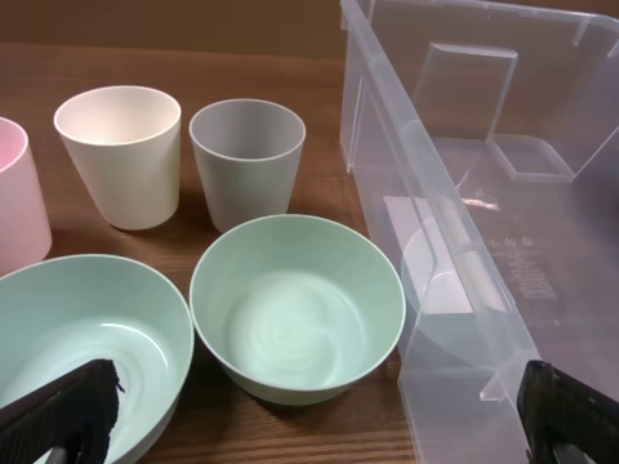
Q: Which is closer to the gripper's fingertips, the container at <504, 96> or the pale green bowl at <298, 303>?
A: The pale green bowl
